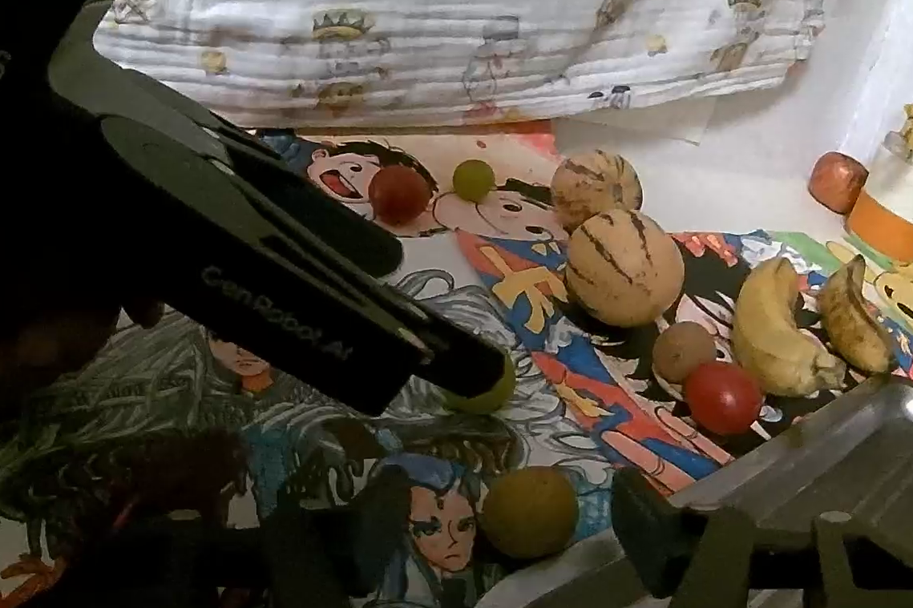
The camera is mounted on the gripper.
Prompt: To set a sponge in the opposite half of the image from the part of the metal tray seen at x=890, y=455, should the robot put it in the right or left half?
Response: Left.

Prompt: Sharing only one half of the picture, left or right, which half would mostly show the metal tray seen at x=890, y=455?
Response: Right.

